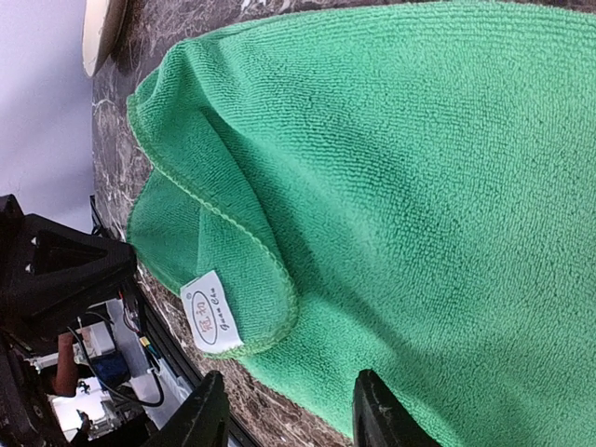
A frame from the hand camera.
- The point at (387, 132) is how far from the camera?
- 3.3 inches
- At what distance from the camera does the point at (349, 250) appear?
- 4.0 inches
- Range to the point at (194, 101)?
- 5.3 inches
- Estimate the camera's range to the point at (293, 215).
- 4.6 inches
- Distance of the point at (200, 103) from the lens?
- 5.3 inches
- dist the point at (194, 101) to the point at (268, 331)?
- 4.1 inches
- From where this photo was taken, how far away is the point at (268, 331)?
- 4.6 inches
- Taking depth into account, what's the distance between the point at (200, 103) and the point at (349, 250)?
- 3.7 inches
